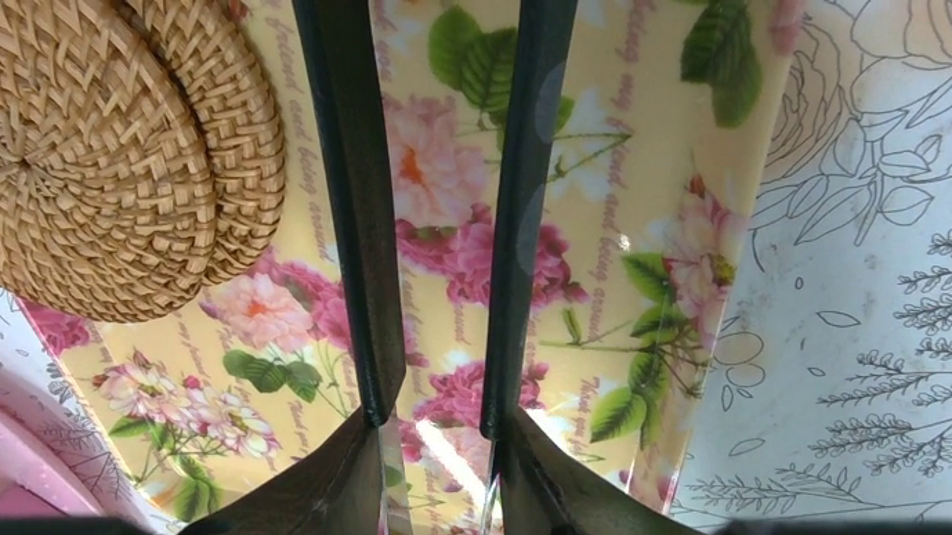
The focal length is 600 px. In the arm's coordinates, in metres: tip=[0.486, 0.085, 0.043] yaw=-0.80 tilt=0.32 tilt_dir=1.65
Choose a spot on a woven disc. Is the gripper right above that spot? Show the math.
Woven disc: at (31, 148)
Where the gripper would land: (468, 337)
Error right in the image ≈ -0.110 m
Error up in the image ≈ 0.054 m
Image right, in the arm's axes = (cos(yaw), sin(yaw)) = (cos(-0.80), sin(-0.80)) = (0.697, -0.717)
Image up, in the arm's axes = (-sin(yaw), cos(yaw)) = (0.717, 0.697)
Move = error right × image right + error up × image up = -0.110 × (0.697, -0.717) + 0.054 × (0.717, 0.697) = (-0.038, 0.117) m
Target = tip + move = (0.486, 0.085) + (-0.038, 0.117) = (0.448, 0.202) m
Distance to move = √((-0.038)² + 0.117²) = 0.123 m
Lined up (within 0.02 m)? 0.123 ≥ 0.02, so no
